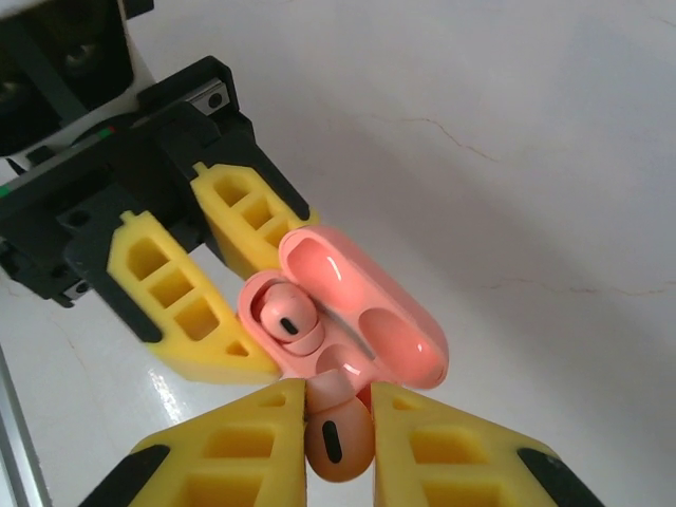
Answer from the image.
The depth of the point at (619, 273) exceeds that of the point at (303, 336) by 6.9 inches.
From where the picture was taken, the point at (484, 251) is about 12.4 inches away.
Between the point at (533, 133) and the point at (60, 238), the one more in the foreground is the point at (60, 238).
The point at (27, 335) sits 13.6 inches from the camera.
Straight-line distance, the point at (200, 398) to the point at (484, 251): 9.4 inches.
